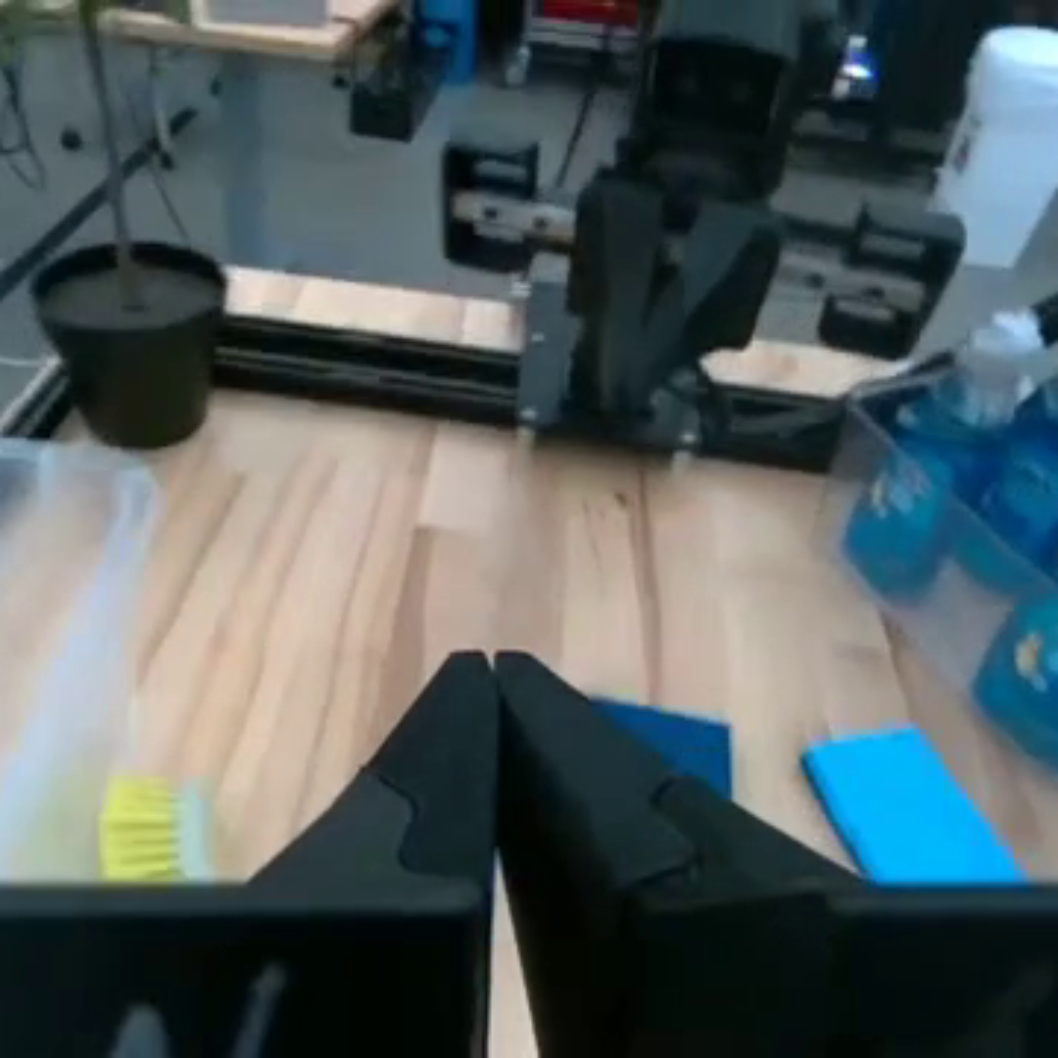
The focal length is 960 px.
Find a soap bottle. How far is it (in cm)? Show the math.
Pixel: (953, 421)
Edges: (877, 593), (1001, 313)
Size in pixels = sqrt((1001 - 877)^2 + (593 - 313)^2) = 306 px
Actual size: about 16.6 cm
Depth = focal length * actual size / size in pixels = 960 * 16.6 / 306 = 52.1 cm
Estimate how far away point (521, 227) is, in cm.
36.8
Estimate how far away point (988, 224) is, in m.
3.05
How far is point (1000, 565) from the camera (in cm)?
46.2
